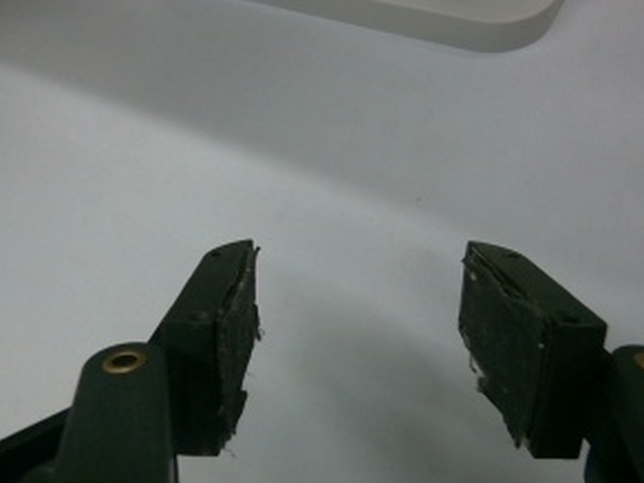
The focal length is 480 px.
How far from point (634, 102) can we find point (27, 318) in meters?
0.20

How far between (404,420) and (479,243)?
47 millimetres

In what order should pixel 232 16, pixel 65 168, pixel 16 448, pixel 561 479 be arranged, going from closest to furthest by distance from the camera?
pixel 16 448, pixel 561 479, pixel 65 168, pixel 232 16

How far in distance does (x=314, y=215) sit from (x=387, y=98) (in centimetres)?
5.5

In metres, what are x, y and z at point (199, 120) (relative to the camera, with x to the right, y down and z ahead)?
(-0.046, -0.045, 0.179)

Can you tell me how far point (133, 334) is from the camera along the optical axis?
0.442 ft

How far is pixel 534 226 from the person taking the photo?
136mm

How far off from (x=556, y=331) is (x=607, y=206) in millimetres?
88

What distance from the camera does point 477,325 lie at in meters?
0.09

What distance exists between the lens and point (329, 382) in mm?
121

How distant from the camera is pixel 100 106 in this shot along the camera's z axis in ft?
0.63

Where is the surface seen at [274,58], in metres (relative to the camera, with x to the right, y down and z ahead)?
(-0.019, -0.073, 0.192)

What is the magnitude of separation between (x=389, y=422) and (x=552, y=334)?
58mm

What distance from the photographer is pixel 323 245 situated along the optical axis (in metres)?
0.14

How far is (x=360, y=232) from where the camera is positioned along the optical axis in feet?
0.47

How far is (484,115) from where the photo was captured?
0.528ft

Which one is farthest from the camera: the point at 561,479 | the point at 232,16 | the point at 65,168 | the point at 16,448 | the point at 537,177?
the point at 232,16

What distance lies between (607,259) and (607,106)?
0.06 metres

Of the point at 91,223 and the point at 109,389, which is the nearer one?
the point at 109,389

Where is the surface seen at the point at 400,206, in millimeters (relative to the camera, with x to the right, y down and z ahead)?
(24, -11, 146)

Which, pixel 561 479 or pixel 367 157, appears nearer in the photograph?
pixel 561 479

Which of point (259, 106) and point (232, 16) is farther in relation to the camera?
point (232, 16)

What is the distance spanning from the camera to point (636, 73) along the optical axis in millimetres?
161
